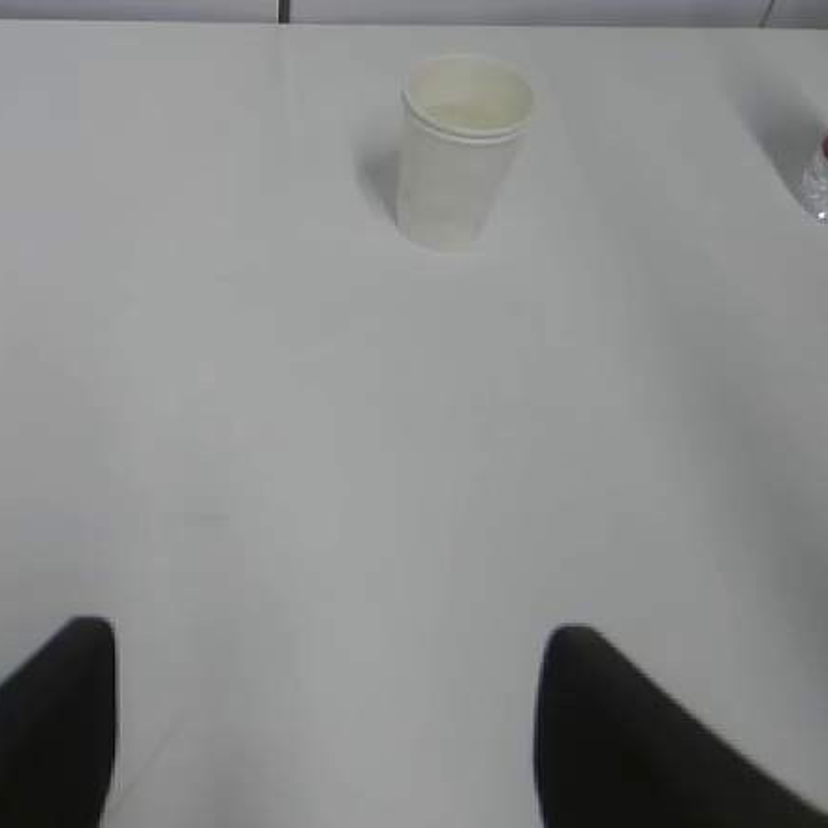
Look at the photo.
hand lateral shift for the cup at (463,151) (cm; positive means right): 7
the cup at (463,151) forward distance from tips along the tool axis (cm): 39
